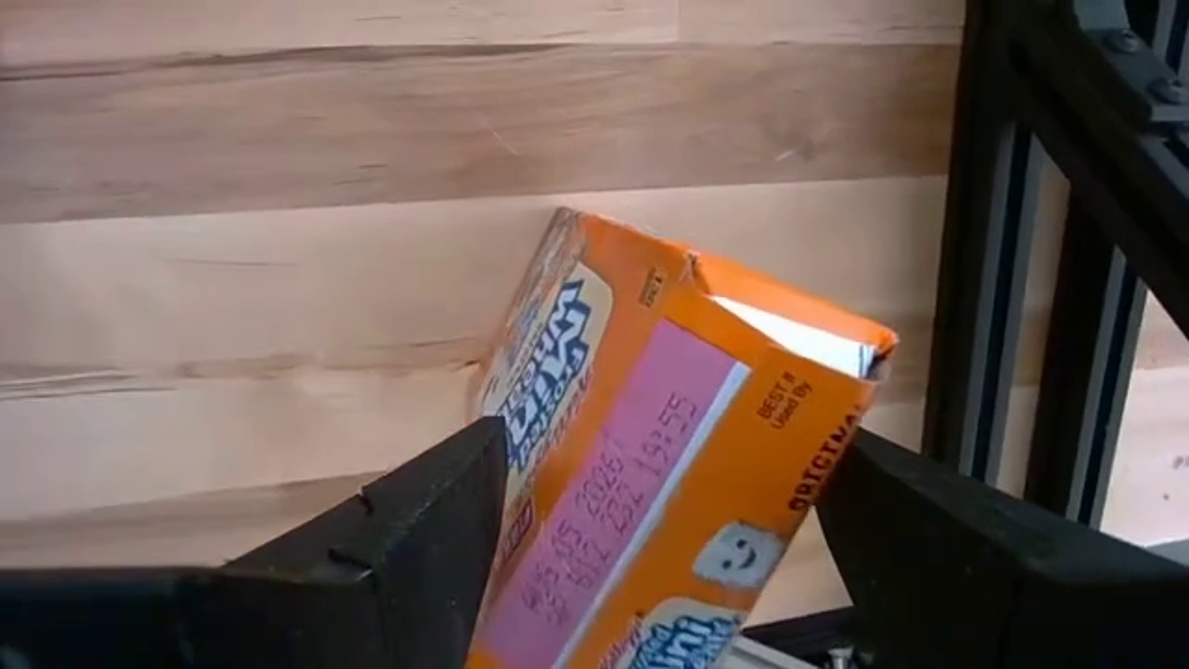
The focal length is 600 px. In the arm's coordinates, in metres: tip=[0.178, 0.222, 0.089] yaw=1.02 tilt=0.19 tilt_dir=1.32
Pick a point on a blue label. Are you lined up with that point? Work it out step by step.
Blue label: pixel (682, 643)
Spot straight below the gripper: (663, 437)
Offset right in the image ≈ -0.004 m
Offset up in the image ≈ -0.021 m
Image right, in the arm's axes = (cos(yaw), sin(yaw)) = (cos(1.02), sin(1.02)) = (0.523, 0.852)
Image up, in the arm's axes = (-sin(yaw), cos(yaw)) = (-0.852, 0.523)
Move = offset right × image right + offset up × image up = -0.004 × (0.523, 0.852) + (-0.021) × (-0.852, 0.523) = (0.016, -0.014) m
Goal = tip + move = (0.178, 0.222) + (0.016, -0.014) = (0.194, 0.208) m
Distance to move = √(0.016² + (-0.014)²) = 0.021 m
Lined up (within 0.02 m)? 0.021 ≥ 0.02, so no
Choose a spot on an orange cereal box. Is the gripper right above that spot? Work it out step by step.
Orange cereal box: pixel (679, 378)
Spot straight below the gripper: (663, 437)
Offset right in the image ≈ -0.003 m
Offset up in the image ≈ 0.018 m
Image right, in the arm's axes = (cos(yaw), sin(yaw)) = (cos(1.02), sin(1.02)) = (0.523, 0.852)
Image up, in the arm's axes = (-sin(yaw), cos(yaw)) = (-0.852, 0.523)
Move = offset right × image right + offset up × image up = -0.003 × (0.523, 0.852) + 0.018 × (-0.852, 0.523) = (-0.017, 0.007) m
Goal = tip + move = (0.178, 0.222) + (-0.017, 0.007) = (0.161, 0.229) m
Distance to move = √((-0.017)² + 0.007²) = 0.018 m
Lined up (within 0.02 m)? 0.018 < 0.02, so yes
